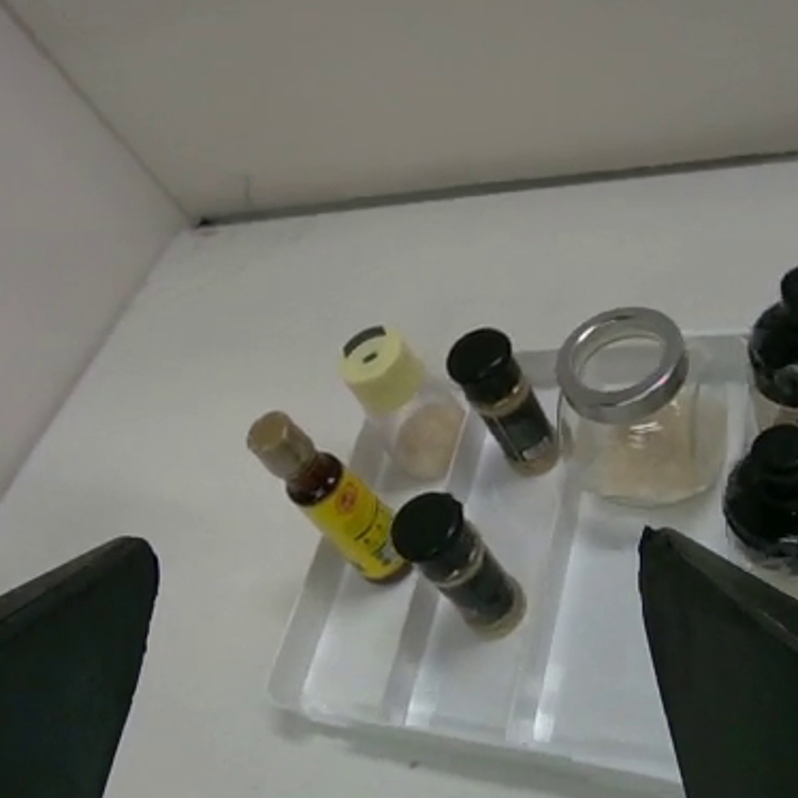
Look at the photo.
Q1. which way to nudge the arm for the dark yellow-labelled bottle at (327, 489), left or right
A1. left

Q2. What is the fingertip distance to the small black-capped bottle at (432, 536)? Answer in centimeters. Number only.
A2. 28

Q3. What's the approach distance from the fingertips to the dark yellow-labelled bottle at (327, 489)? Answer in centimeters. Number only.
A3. 21

